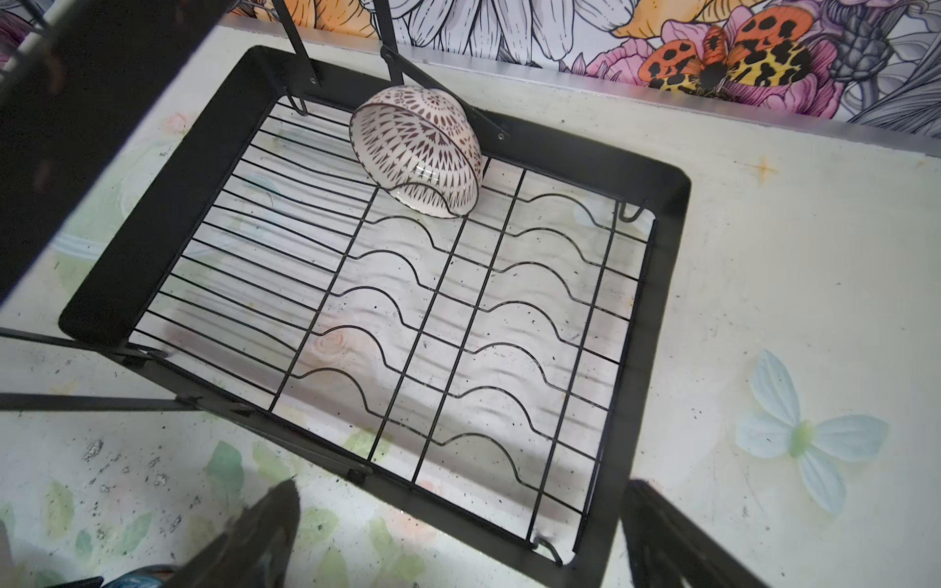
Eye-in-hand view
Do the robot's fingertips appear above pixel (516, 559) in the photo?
Yes
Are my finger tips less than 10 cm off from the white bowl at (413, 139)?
No
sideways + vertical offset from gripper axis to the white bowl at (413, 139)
Left 4.0 cm, up 8.3 cm
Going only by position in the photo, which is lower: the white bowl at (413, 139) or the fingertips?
The fingertips
